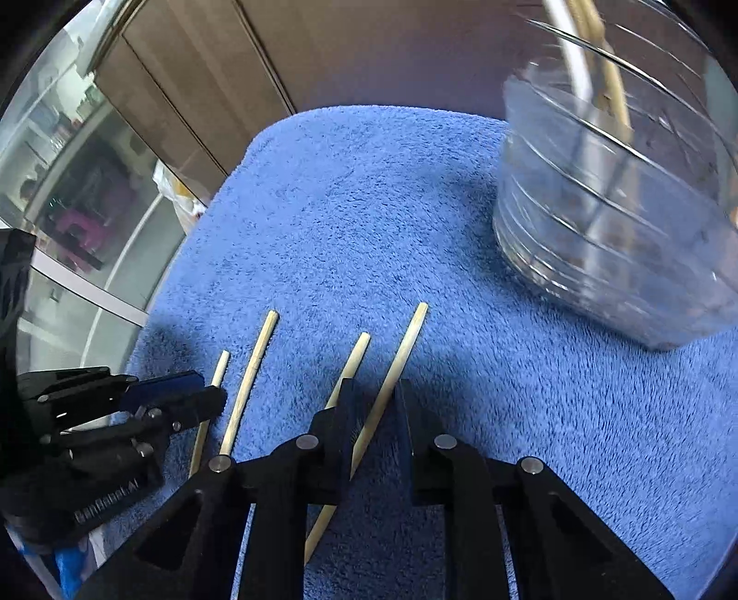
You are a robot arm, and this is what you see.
Compare the point at (433, 494) with the point at (428, 89): which one is closer to the camera?
Answer: point at (433, 494)
From where this photo was taken, how far away is the point at (383, 436), in m? Just the number.
Answer: 0.121
Report the depth value at the point at (171, 321). Use m. Just the number.
Answer: 0.175
Give me the depth of the point at (300, 102). Use m. Just the number.
Answer: 0.241
How far is the point at (428, 89) located from the point at (191, 321), in m? Just the number.
Answer: 0.260
how far between the point at (300, 102) and the point at (171, 321)
Use m. Just the number.
Answer: 0.258
